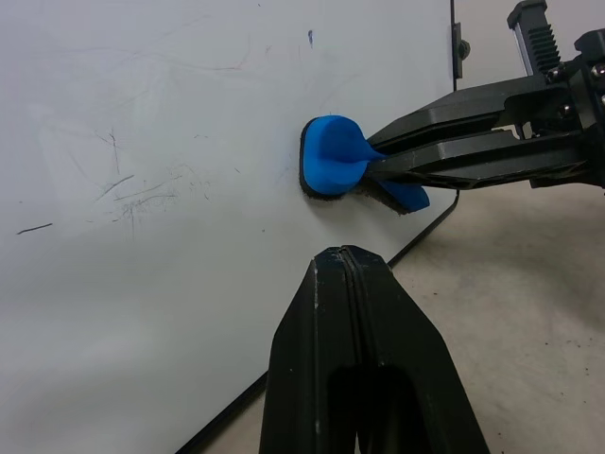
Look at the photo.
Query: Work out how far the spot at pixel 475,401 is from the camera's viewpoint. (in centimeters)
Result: 14.8 cm
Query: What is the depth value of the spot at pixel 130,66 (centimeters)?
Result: 10.5 cm
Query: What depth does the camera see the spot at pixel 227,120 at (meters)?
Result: 0.129 m
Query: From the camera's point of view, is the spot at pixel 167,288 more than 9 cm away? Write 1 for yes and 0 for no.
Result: 1
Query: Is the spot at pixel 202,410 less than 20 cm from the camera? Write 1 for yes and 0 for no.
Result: 1
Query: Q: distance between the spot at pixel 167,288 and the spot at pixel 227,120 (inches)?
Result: 2.4 in
